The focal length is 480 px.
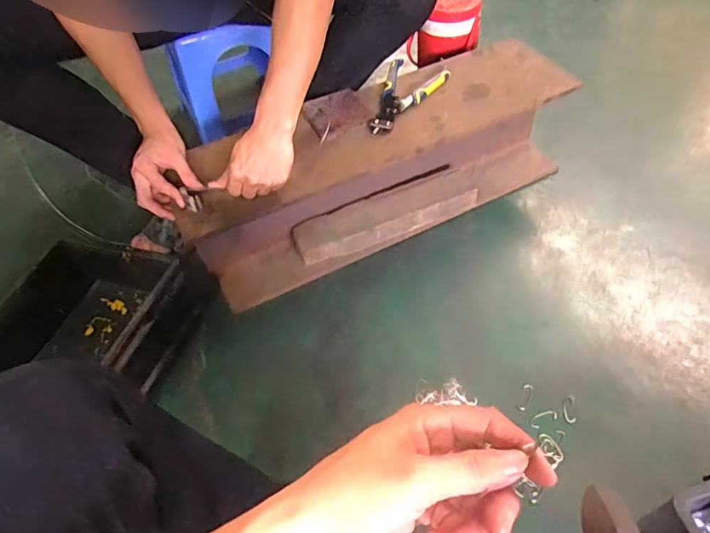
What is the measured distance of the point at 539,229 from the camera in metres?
0.895

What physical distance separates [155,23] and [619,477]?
1.109m

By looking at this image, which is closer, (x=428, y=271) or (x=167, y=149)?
(x=167, y=149)

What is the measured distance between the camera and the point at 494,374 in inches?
28.85

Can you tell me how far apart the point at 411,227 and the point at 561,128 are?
47.5cm

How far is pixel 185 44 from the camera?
0.998m

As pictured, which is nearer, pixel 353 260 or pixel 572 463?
pixel 572 463

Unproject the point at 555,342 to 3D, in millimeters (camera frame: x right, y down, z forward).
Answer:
(320, 122, 754)

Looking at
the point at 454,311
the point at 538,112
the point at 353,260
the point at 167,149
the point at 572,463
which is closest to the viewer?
the point at 572,463

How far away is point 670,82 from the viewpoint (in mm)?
1187

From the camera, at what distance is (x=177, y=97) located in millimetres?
1263

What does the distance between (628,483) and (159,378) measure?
2.269 feet

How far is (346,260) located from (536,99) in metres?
0.438

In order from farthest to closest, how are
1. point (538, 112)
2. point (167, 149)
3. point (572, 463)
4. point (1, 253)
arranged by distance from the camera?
point (1, 253) > point (538, 112) > point (167, 149) > point (572, 463)

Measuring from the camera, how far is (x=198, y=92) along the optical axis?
106.1 cm

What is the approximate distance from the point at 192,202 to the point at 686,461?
0.769m

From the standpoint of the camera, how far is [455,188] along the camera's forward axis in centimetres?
91.5

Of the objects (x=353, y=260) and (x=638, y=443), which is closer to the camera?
(x=638, y=443)

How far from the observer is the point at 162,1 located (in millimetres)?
952

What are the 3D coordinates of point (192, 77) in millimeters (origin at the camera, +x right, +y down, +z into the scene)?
(-344, -401, 1045)

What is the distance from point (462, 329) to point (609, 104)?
2.435 feet

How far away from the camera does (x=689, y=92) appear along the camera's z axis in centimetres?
113.6

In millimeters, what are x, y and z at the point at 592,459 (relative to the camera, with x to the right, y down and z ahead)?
(323, 263, 640)
